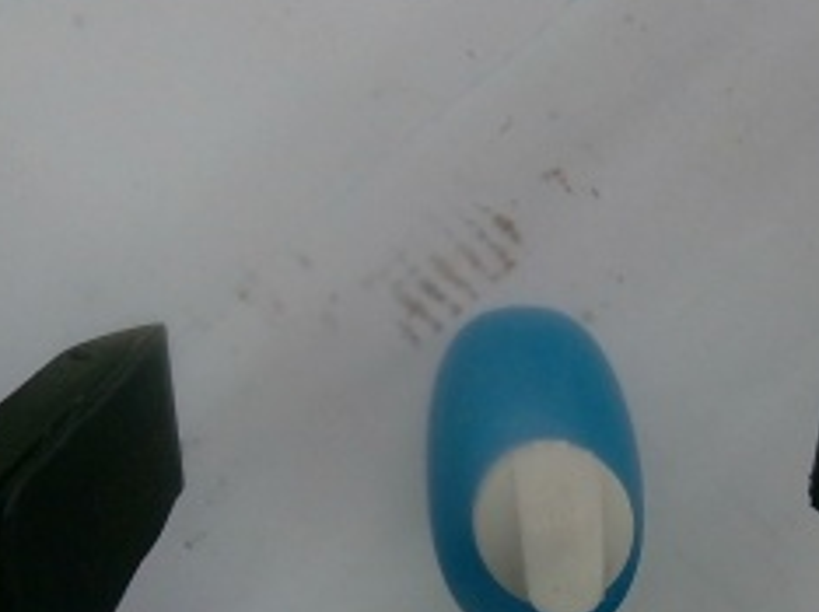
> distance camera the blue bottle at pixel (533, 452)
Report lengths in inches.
approx. 6.3 inches
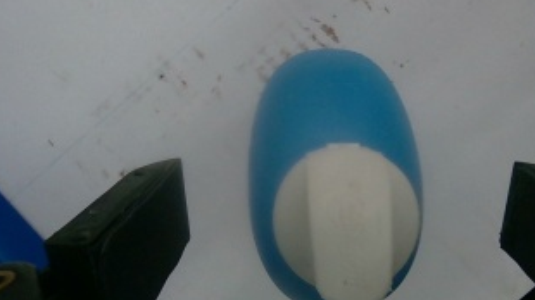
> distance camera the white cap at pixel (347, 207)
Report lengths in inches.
approx. 3.0 inches
